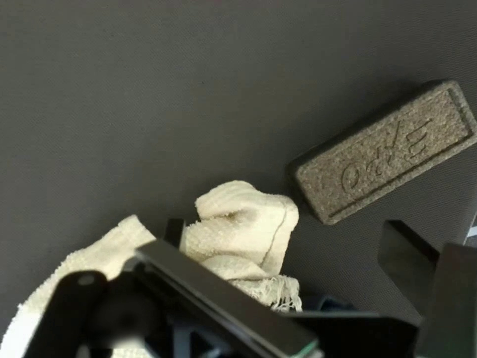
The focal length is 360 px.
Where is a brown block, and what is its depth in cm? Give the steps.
Location: (385, 154)
Edge pixels: (304, 198), (469, 108)
Apparent span = sqrt((469 - 304)**2 + (198 - 108)**2) = 188 px
Physical span ~ 13.0 cm
Distance from the camera = focal length * physical span / apparent span = 360 * 13.0 / 188 = 24.9 cm
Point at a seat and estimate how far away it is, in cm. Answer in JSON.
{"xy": [94, 119], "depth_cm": 25.1}
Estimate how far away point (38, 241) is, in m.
0.262
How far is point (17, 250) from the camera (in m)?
0.261
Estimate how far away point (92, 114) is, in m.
0.250
